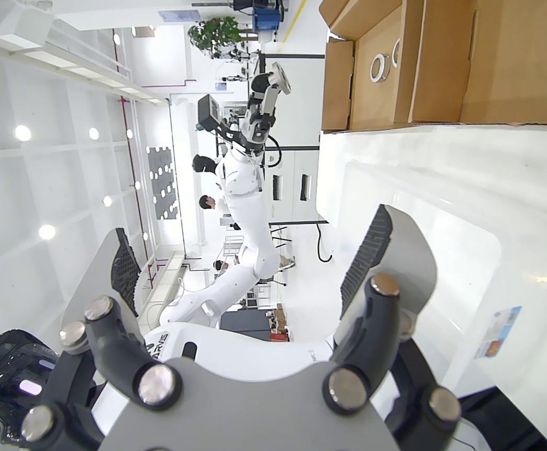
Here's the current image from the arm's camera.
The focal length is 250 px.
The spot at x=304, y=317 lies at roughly 3.79 m from the camera.
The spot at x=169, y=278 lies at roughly 6.62 m from the camera.
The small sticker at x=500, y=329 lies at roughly 0.21 m from the camera.
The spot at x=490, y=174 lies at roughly 0.28 m from the camera.
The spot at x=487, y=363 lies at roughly 0.25 m from the camera.
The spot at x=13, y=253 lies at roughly 3.18 m from the camera.
